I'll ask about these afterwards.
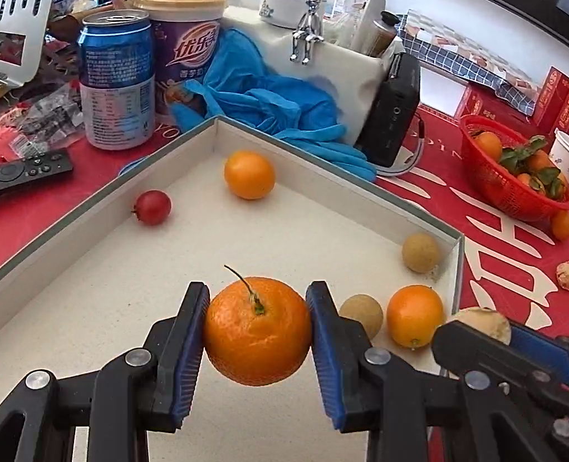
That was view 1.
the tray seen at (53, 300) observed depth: 15.5 centimeters
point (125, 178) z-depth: 18.9 centimeters
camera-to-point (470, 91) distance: 127.5 centimeters
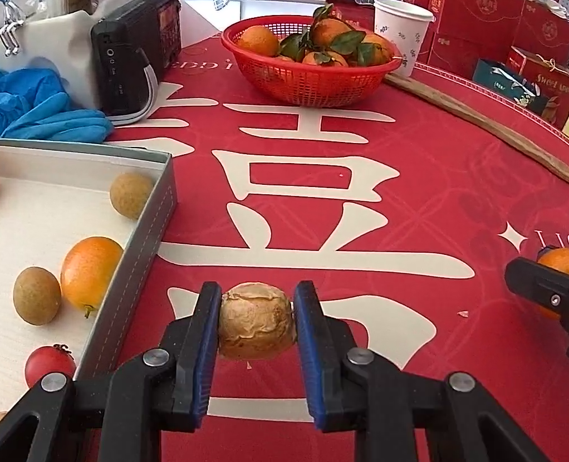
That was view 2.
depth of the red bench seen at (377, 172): 23.6 centimeters
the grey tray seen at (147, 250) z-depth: 15.9 centimeters
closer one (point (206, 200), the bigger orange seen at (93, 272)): the bigger orange seen at (93, 272)
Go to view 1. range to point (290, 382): 16.0 centimeters
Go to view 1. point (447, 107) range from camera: 145.3 centimeters
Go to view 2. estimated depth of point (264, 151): 24.1 centimeters
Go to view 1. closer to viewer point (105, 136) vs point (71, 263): point (71, 263)
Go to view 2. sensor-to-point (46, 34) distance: 18.7 centimeters
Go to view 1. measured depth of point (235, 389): 15.2 centimeters
